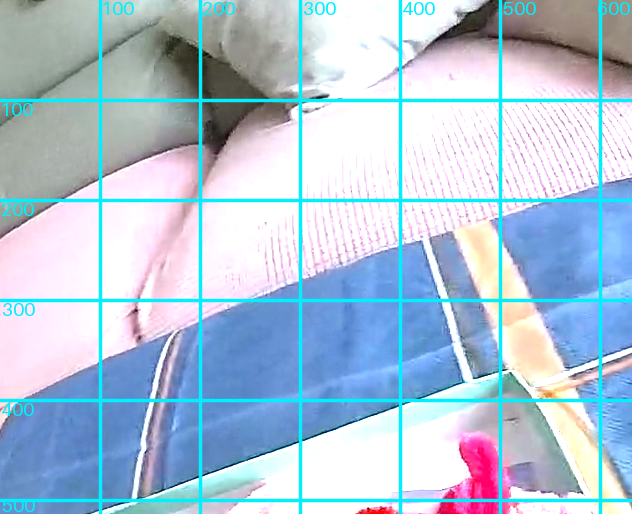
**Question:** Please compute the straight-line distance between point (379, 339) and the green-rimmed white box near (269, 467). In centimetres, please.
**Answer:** 10.4 cm

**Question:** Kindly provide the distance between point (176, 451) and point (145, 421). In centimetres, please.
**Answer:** 4.8 cm

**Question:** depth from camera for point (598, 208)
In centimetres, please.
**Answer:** 34.2 cm

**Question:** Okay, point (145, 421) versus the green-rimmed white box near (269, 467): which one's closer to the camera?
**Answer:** the green-rimmed white box near (269, 467)

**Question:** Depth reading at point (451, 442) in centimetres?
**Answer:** 23.6 cm

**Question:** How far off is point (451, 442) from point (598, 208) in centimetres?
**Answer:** 20.0 cm

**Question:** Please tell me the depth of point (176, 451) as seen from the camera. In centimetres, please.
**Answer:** 31.4 cm

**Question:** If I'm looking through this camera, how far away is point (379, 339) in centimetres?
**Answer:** 31.9 cm

